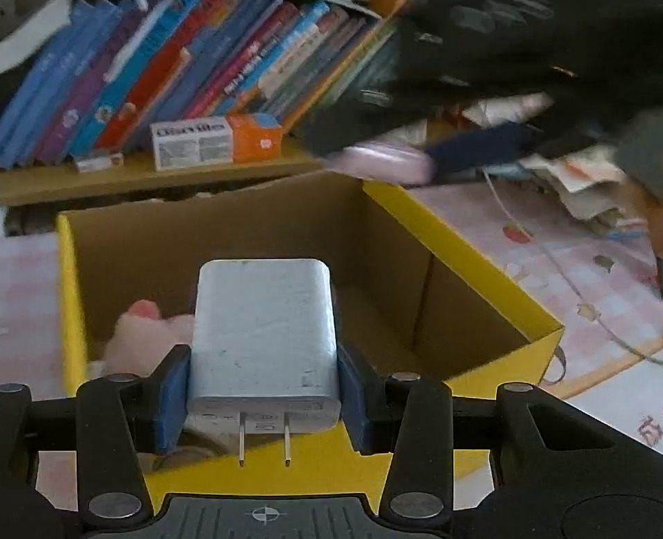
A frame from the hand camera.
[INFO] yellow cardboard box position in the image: 467,262
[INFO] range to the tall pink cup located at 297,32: Not in view
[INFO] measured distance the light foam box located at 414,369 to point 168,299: Not in frame
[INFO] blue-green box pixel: Not in the image
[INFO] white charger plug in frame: Yes
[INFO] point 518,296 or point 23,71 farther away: Point 23,71
